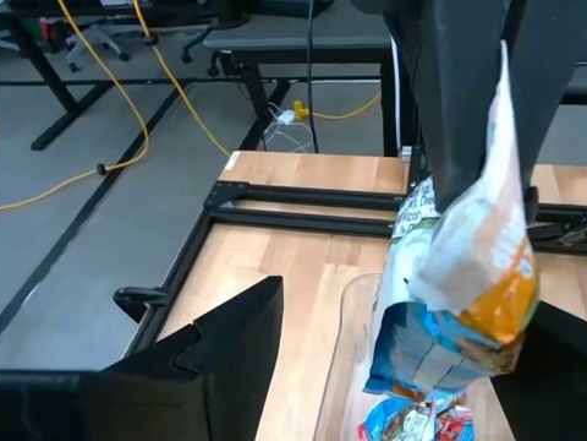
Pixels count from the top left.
The spot at column 230, row 381 from the granola bar at column 459, row 282, distance? Give it in inches. Digits only.

1.7

does the granola bar at column 459, row 282 exceed 1.4 in in distance from the camera

yes

For the log: distance between the spot at column 67, row 70 and the spot at column 382, row 192? Give it in inches. Digits only.

138.9

I'm checking: the spot at column 230, row 381 further than 5 in from the camera?

no

The spot at column 217, row 387 — depth? Give it in inches. Digits only.

2.5

